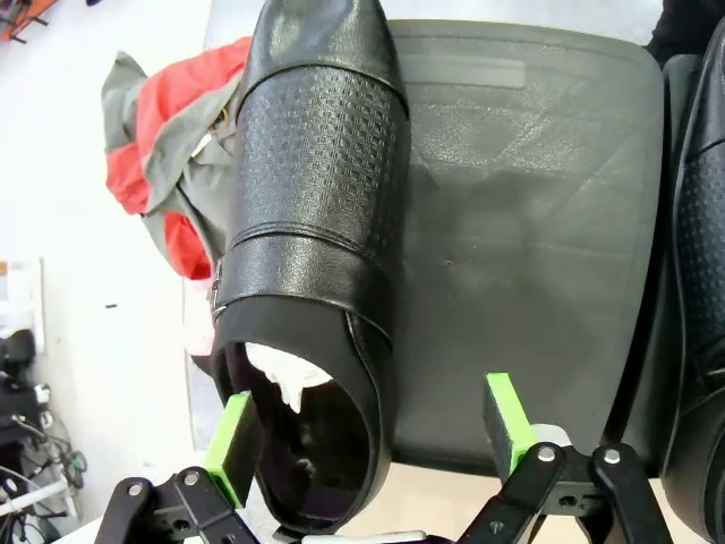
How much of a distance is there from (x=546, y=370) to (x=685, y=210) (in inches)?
4.45

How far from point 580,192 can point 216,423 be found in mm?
1529

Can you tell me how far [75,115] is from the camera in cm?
167.0

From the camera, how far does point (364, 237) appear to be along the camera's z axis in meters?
0.149

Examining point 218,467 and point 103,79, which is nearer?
point 218,467

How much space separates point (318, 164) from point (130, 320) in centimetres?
170.9

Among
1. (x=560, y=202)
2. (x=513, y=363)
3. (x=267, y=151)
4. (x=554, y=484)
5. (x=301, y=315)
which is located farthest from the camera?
(x=513, y=363)

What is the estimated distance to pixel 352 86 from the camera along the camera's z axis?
157 mm

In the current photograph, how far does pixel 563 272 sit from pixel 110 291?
1846mm

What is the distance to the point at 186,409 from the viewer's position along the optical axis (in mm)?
1461

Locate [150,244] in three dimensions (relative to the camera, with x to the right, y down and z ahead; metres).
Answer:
(-0.865, -0.141, 1.503)

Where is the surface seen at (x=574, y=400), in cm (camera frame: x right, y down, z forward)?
(12.0, 6.9, 20.7)

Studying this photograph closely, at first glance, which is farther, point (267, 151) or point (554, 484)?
point (267, 151)

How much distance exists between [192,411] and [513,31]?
1.622m

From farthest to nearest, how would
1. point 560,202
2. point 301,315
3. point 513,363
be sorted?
1. point 513,363
2. point 560,202
3. point 301,315

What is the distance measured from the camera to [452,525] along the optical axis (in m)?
0.297

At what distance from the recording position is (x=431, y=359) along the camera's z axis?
0.225 metres

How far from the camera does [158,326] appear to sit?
1.494m

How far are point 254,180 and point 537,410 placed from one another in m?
0.193

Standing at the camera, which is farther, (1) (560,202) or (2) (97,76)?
(2) (97,76)

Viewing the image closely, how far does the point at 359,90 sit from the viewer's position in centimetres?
15.8

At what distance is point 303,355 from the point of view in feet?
0.418

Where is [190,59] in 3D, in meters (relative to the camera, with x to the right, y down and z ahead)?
(-0.249, -0.315, 0.495)
